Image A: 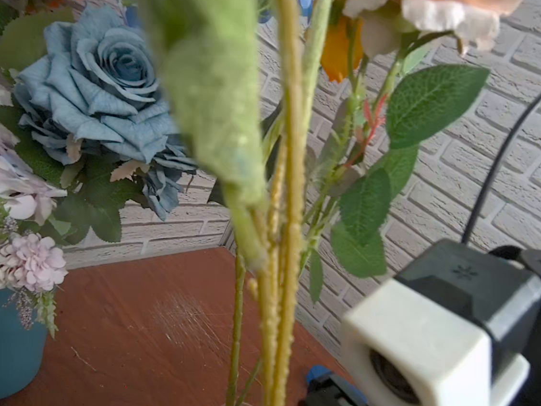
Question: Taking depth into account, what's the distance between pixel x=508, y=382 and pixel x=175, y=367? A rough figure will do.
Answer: 526 millimetres

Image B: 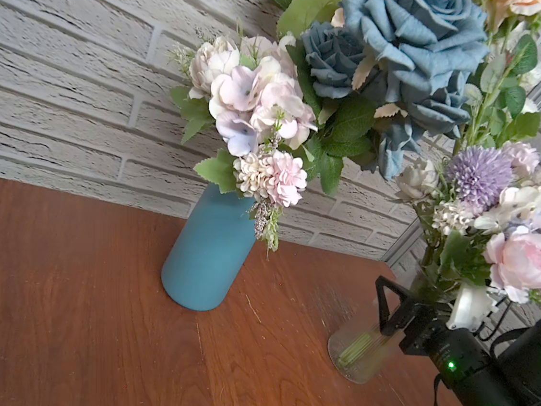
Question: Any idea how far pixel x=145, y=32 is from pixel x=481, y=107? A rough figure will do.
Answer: 404 millimetres

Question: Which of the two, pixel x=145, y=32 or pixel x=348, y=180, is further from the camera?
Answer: Pixel x=348, y=180

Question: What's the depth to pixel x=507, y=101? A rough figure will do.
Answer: 342 millimetres

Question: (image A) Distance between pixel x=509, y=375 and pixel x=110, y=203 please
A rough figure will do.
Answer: 317 millimetres

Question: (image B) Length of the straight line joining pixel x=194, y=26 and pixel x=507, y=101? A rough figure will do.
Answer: 381 millimetres

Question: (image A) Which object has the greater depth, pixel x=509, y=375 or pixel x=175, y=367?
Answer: Pixel x=175, y=367

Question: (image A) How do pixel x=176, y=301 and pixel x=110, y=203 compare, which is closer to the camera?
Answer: Pixel x=110, y=203

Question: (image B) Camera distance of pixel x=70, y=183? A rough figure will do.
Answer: 517 millimetres

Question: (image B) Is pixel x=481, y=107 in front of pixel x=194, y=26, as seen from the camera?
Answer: Yep

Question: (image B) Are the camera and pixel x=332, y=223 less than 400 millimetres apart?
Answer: Nope

